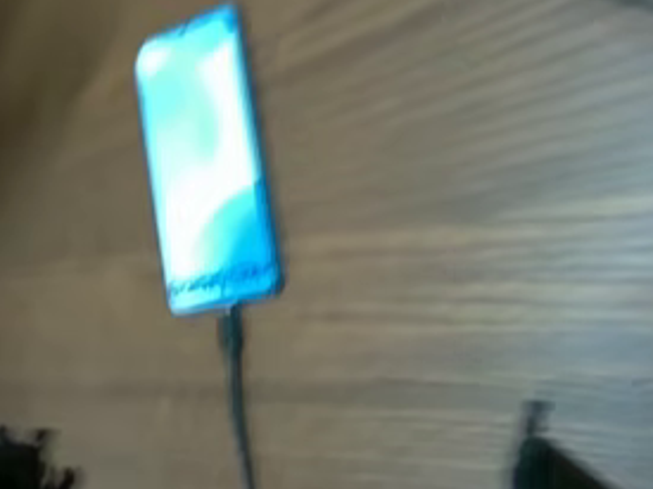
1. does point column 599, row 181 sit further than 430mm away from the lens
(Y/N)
N
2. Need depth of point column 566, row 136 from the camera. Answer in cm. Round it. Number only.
33
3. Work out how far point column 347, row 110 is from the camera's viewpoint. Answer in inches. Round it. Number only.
15
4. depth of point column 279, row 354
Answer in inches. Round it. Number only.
16
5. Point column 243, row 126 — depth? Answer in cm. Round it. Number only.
41
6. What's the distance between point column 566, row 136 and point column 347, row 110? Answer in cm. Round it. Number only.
11
